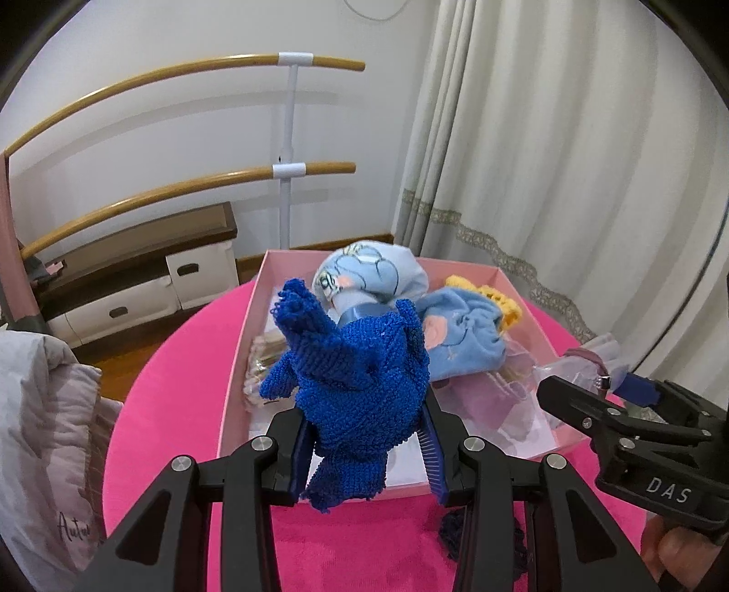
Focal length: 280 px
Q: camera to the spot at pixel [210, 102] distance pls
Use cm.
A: It's about 85.3 cm away.
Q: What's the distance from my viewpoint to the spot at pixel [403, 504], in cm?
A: I'd estimate 19.9 cm.
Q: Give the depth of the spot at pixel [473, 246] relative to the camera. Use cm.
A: 126.4 cm or so.
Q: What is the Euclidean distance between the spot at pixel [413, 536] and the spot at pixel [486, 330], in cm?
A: It comes to 19.4 cm.
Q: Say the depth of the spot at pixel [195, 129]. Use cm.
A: The camera is 90.2 cm from the spot at pixel [195, 129].
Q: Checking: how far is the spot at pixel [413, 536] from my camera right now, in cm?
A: It's about 17.9 cm away.
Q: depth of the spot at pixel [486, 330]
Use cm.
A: Somewhere near 25.6 cm.
